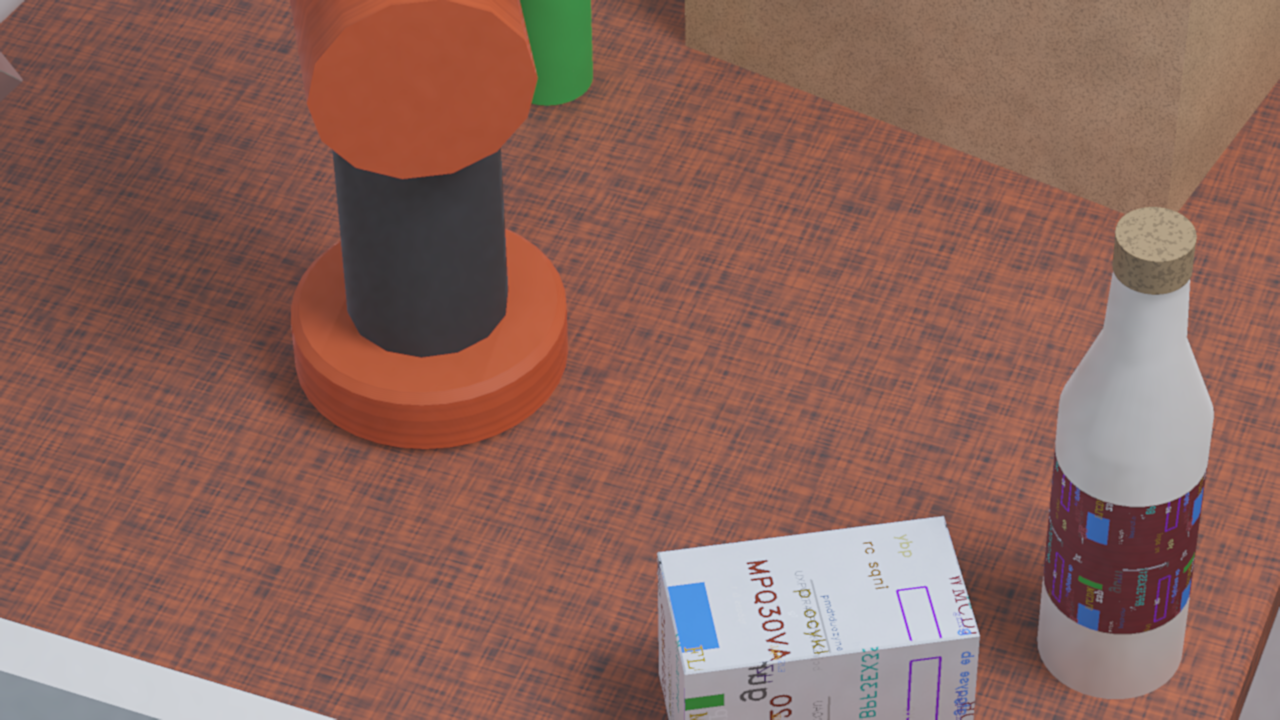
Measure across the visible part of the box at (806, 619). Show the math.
Physical size ≈ 12.6 cm
Edges: (658, 622), (973, 617)
Size in the image = √((973 − 658)² + (622 − 617)²) = 315 px
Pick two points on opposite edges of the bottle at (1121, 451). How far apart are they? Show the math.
Physical size ≈ 5.9 cm
Edges: (1055, 443), (1207, 462)
Size in the image = √((1207 − 1055)² + (462 − 443)²) = 153 px
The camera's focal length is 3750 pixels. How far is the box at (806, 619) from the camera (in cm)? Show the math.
Distance = focal length × physical size ÷ size in the image = 3750 × 12.6 ÷ 315 = 150.0 cm
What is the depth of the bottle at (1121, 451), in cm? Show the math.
Distance = focal length × physical size ÷ size in the image = 3750 × 5.9 ÷ 153 = 144.6 cm
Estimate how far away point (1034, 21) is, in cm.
170.4
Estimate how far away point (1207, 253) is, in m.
1.73
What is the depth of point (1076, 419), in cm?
144.9
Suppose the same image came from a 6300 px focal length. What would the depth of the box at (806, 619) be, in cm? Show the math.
Distance = focal length × physical size ÷ size in the image = 6300 × 12.6 ÷ 315 = 252.0 cm
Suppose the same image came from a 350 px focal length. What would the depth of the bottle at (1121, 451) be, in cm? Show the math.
Distance = focal length × physical size ÷ size in the image = 350 × 5.9 ÷ 153 = 13.5 cm
